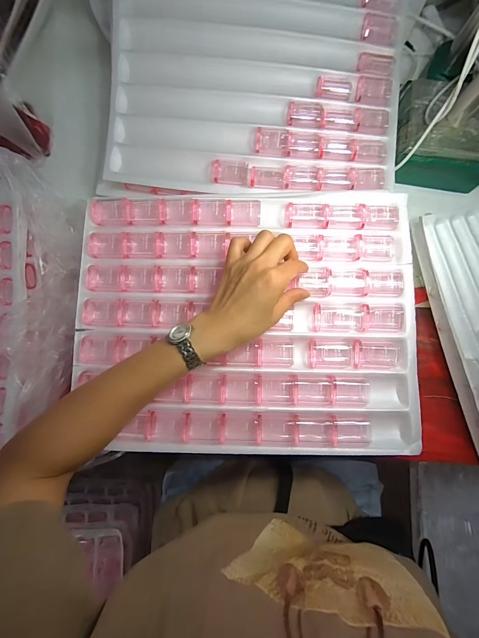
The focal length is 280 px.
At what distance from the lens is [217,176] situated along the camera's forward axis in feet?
1.293

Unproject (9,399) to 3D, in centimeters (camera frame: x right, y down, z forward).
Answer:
(-26.2, 9.2, 32.5)

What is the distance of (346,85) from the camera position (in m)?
0.381

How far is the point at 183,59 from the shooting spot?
1.398 feet

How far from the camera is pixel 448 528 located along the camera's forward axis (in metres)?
0.625

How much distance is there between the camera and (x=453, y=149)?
1.222ft

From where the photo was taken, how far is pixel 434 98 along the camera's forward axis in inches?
14.65

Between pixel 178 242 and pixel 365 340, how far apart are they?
0.244m

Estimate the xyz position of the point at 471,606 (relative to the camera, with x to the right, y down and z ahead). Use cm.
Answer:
(49.8, 61.7, 61.1)

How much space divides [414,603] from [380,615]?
1.22 inches

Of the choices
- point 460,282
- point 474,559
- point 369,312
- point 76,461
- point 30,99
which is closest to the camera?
point 76,461

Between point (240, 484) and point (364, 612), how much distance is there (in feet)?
0.621

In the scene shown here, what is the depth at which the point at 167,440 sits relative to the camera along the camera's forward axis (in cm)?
31.8

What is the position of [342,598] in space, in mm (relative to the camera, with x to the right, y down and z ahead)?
(79, 214, 218)

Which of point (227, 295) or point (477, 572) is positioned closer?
point (227, 295)

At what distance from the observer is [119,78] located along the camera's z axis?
0.396 meters

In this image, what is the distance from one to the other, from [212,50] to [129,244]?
342 mm

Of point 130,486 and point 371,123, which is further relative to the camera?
point 130,486

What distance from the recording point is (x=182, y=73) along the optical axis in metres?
0.431

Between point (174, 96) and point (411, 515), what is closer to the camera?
point (174, 96)

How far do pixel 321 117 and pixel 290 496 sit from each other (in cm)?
49.5

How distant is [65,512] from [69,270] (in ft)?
1.586

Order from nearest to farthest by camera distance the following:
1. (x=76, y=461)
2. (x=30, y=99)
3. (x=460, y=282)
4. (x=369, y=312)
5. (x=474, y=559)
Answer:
(x=76, y=461) < (x=369, y=312) < (x=460, y=282) < (x=30, y=99) < (x=474, y=559)
